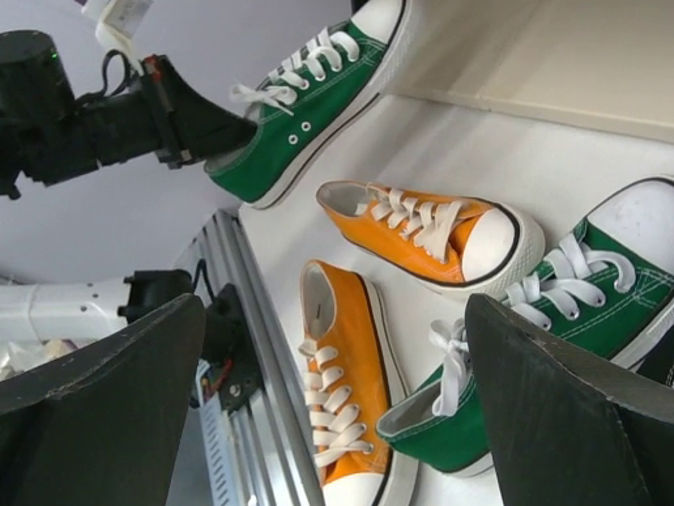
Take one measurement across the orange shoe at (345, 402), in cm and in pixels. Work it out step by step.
Actual size ≈ 8.0 cm
Endpoints: (310, 409), (404, 392)
Size in pixels = √((404 − 310)² + (409 − 392)²) = 96 px
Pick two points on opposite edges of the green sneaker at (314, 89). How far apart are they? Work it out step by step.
Actual size ≈ 8.4 cm
Endpoints: (285, 61), (349, 122)
Size in pixels = √((349 − 285)² + (122 − 61)²) = 88 px
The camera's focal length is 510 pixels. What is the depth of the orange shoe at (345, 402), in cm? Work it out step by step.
Distance = focal length × actual size / size in pixels = 510 × 8.0 / 96 = 42.5 cm
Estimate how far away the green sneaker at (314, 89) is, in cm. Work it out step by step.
Distance = focal length × actual size / size in pixels = 510 × 8.4 / 88 = 48.7 cm
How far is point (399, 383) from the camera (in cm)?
43.6
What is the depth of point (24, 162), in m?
0.419
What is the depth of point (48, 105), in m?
0.391
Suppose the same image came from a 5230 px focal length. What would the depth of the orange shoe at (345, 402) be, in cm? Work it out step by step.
Distance = focal length × actual size / size in pixels = 5230 × 8.0 / 96 = 435.8 cm
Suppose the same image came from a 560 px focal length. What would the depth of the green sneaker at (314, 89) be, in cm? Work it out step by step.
Distance = focal length × actual size / size in pixels = 560 × 8.4 / 88 = 53.5 cm
